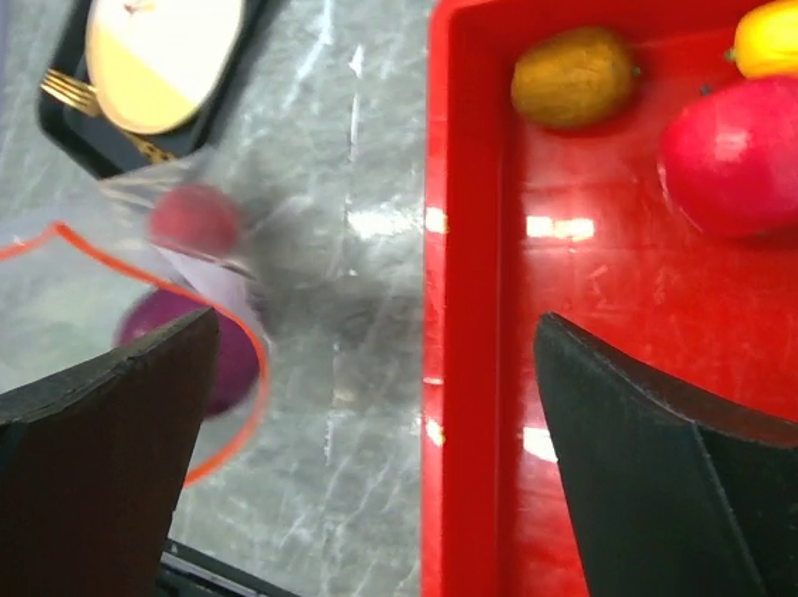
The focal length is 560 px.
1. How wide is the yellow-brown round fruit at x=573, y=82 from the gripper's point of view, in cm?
6.7 centimeters.
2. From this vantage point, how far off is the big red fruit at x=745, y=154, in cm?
23.7 centimeters.
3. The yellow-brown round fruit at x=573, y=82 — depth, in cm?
30.2 centimeters.
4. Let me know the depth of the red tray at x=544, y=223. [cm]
34.8 centimeters.
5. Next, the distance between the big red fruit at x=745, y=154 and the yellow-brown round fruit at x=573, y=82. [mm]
98 millimeters.
